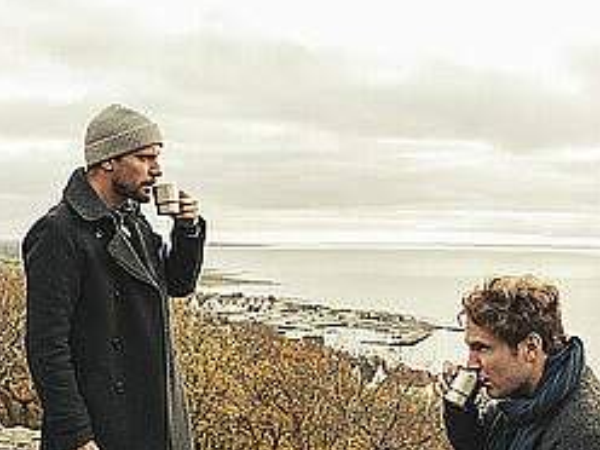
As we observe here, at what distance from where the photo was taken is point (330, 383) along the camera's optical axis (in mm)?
10559

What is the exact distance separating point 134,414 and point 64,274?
62 cm

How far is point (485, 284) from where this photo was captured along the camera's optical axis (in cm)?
295

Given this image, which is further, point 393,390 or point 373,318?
point 373,318

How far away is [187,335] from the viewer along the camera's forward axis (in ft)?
33.9

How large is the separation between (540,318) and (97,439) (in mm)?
1784

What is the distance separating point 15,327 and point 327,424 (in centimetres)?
392

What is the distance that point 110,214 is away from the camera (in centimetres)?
364

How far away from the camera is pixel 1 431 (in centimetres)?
717

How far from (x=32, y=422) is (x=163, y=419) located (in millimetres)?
6882

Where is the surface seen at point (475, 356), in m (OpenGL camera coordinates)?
(0.60, -0.45, -3.02)

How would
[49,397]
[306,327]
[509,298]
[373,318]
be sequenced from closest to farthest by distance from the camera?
[509,298] < [49,397] < [306,327] < [373,318]

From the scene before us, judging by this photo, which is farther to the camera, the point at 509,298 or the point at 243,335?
the point at 243,335

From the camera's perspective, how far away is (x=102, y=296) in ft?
11.7

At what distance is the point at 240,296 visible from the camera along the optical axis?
42.0 feet

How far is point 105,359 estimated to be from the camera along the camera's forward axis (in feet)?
11.6

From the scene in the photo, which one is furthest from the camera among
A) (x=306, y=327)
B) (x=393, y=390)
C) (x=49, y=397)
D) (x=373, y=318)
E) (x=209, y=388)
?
(x=373, y=318)

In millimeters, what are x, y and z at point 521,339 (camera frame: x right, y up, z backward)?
(732, -380, -2896)

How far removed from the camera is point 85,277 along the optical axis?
140 inches

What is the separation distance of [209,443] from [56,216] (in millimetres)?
6323

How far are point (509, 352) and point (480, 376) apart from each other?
0.61ft

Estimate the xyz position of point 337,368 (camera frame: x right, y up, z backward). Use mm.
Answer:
(464, -1774, -10871)

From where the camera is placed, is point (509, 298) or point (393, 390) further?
point (393, 390)
